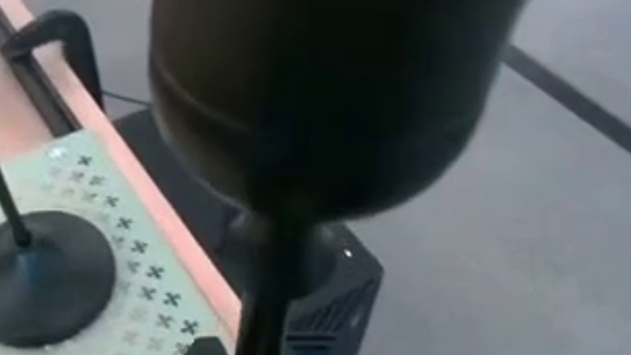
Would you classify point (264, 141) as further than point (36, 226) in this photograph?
No

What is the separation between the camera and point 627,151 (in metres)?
1.678

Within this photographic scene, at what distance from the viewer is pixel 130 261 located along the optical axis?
283 mm

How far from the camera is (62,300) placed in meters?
0.255

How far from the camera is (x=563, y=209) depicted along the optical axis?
1550mm

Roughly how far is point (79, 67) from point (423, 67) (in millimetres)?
569

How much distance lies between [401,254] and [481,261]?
15.8 centimetres

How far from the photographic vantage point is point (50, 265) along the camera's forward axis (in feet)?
0.843

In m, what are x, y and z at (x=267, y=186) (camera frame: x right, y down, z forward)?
(-0.005, 0.001, 0.073)

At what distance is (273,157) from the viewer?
0.071 metres

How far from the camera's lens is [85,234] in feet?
0.908

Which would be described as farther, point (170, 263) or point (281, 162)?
point (170, 263)

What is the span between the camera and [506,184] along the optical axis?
1585 mm

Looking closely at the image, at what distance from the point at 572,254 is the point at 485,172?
0.258 metres

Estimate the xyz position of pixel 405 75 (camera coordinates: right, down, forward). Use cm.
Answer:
(0.8, -0.9, 6.8)

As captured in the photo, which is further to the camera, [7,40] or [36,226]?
[7,40]

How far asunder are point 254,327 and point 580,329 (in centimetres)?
138.1

